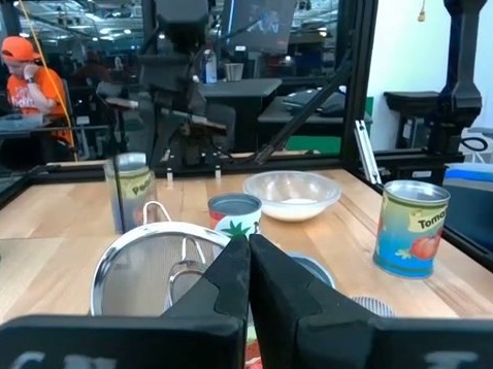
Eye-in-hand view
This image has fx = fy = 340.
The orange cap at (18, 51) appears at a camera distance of 217.2 centimetres.
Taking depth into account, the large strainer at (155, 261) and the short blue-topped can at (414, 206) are 28.2 centimetres apart.
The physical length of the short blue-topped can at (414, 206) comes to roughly 11.5 centimetres.
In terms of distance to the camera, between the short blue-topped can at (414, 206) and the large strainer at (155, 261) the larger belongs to the short blue-topped can.
